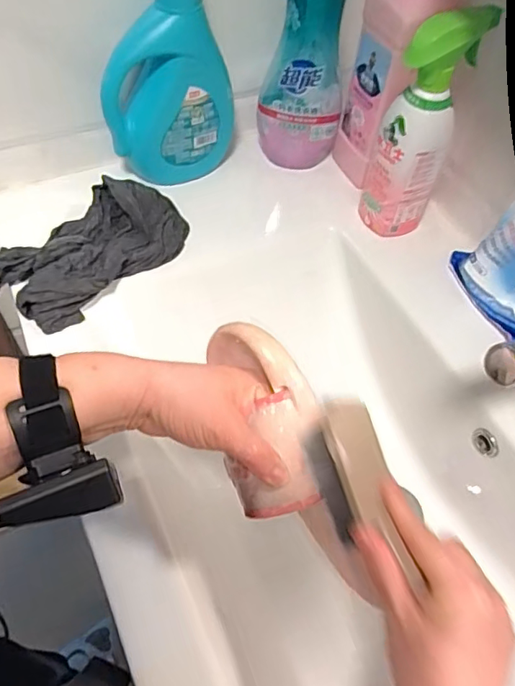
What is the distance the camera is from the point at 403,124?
0.54 metres

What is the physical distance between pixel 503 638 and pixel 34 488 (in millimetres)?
290

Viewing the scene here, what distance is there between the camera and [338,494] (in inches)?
14.10

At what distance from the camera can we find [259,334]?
0.36 m

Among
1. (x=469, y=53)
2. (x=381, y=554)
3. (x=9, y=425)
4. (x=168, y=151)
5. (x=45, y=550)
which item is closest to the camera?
(x=9, y=425)

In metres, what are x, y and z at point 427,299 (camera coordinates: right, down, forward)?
(0.207, -0.053, 0.646)

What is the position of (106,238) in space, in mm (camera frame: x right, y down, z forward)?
(-162, -112, 571)

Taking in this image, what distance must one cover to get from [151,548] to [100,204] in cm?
37.0

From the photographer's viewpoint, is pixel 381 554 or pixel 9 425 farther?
pixel 381 554

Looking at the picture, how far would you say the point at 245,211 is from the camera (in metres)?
0.69

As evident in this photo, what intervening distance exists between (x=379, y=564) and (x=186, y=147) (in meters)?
0.50

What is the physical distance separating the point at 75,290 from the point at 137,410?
22.9cm

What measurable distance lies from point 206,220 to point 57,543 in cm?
81.4

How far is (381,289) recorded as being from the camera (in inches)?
25.97

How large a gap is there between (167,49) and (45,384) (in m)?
0.39

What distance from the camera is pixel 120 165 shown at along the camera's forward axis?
0.67m

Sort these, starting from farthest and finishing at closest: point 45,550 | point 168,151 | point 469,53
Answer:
point 45,550
point 168,151
point 469,53

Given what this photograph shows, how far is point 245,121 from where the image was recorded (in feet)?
2.36

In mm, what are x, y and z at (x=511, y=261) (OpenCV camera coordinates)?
(259, -83, 541)

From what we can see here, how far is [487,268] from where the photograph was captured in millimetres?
561

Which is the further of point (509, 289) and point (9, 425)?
point (509, 289)

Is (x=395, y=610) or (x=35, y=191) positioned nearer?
(x=395, y=610)

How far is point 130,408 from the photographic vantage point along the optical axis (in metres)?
0.33
